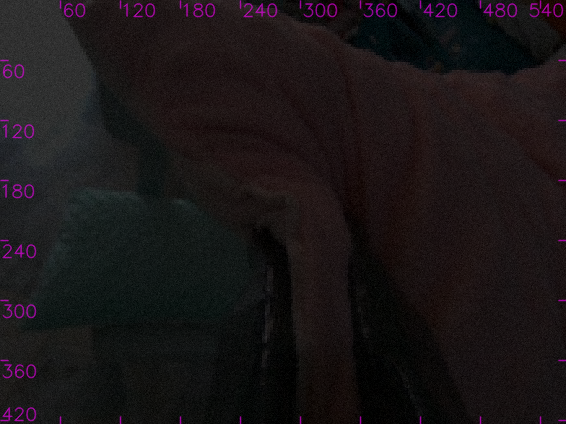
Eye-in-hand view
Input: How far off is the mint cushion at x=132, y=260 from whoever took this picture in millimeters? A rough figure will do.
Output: 485 mm
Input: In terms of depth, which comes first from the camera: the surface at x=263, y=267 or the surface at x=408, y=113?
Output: The surface at x=263, y=267
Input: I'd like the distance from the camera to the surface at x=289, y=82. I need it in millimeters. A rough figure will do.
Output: 97 mm
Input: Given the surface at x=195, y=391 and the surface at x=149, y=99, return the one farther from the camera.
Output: The surface at x=195, y=391
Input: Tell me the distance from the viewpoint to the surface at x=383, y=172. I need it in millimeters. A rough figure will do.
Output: 98 mm
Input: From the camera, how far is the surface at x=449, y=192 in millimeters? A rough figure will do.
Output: 98 mm
